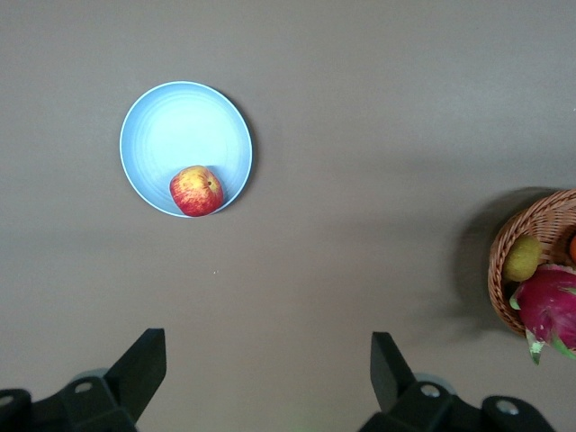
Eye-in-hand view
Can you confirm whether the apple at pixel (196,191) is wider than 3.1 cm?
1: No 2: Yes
2

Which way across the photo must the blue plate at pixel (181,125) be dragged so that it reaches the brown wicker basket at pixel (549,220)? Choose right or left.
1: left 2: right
2

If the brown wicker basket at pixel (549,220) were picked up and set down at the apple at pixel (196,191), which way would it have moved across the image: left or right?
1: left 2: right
1

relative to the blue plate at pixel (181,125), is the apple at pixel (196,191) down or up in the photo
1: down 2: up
1

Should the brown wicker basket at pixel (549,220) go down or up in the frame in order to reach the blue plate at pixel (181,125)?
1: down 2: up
2

